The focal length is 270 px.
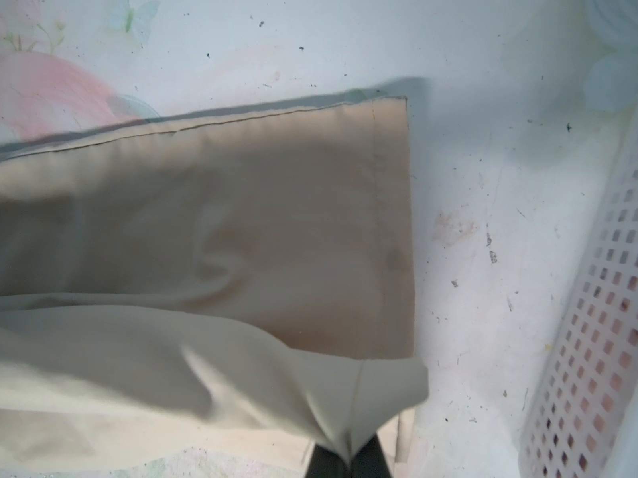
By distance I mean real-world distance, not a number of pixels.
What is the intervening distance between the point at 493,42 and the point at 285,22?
144mm

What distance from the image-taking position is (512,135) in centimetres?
17.7

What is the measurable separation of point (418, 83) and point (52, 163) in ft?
1.00

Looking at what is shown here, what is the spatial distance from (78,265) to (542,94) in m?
0.38

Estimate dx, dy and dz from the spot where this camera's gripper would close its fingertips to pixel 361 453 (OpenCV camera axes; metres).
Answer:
(0.004, -0.002, -0.025)

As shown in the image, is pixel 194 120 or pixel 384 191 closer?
pixel 384 191

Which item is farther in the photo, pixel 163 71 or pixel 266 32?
pixel 163 71

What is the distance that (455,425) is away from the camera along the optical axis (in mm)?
205

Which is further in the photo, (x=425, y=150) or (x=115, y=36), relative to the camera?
(x=115, y=36)

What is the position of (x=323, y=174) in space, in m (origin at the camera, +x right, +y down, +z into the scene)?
(0.005, -0.044, 0.203)

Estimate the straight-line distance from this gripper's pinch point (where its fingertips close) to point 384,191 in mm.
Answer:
141

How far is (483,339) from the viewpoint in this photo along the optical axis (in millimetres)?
194

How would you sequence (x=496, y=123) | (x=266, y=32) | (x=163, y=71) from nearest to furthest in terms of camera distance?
1. (x=496, y=123)
2. (x=266, y=32)
3. (x=163, y=71)

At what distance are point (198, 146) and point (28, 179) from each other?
0.16m

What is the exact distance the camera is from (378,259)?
20.1cm

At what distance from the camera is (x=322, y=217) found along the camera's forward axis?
0.21 m

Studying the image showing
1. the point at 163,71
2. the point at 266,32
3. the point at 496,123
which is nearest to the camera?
the point at 496,123

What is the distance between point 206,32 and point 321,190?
140 mm

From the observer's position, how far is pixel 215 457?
257 mm

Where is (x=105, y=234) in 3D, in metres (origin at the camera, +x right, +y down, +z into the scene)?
(-0.177, -0.003, 0.243)

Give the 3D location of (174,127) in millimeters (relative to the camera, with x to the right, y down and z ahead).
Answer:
(-112, -82, 226)

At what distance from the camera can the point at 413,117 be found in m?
0.19

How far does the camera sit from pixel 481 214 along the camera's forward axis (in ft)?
0.61

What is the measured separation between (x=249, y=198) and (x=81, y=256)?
0.518 feet

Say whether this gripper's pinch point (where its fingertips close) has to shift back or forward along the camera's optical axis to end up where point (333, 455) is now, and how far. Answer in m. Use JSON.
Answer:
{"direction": "back", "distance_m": 0.025}

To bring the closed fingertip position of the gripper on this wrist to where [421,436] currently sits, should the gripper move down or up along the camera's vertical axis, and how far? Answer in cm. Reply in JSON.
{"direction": "down", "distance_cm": 10.0}

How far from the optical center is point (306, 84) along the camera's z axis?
20.3 cm
